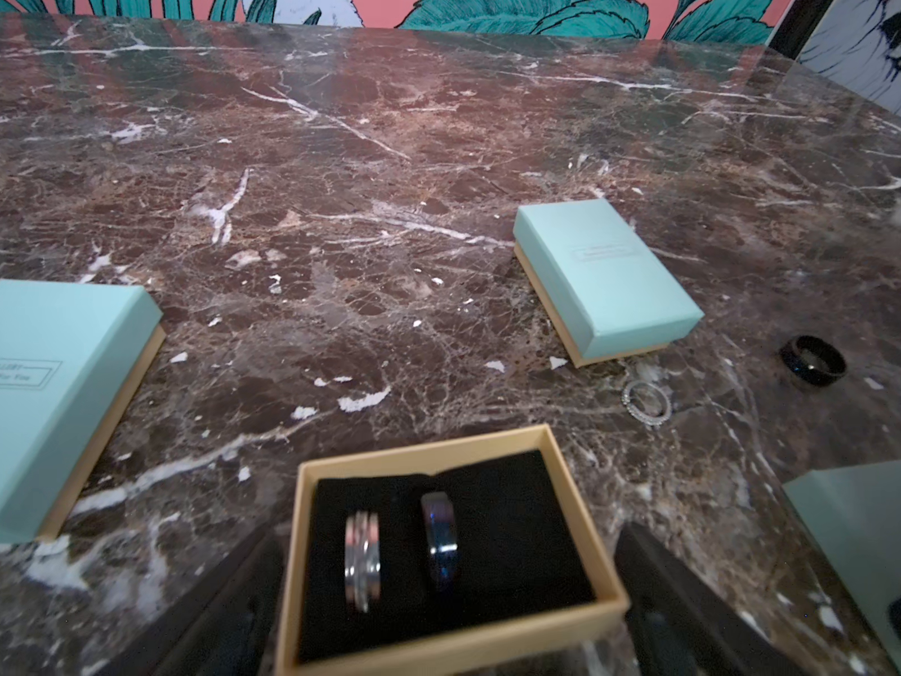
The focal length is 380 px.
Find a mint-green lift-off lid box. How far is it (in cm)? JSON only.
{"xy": [19, 378], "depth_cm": 11.6}
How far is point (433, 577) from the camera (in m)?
0.093
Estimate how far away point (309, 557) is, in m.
0.097
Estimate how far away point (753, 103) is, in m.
0.389
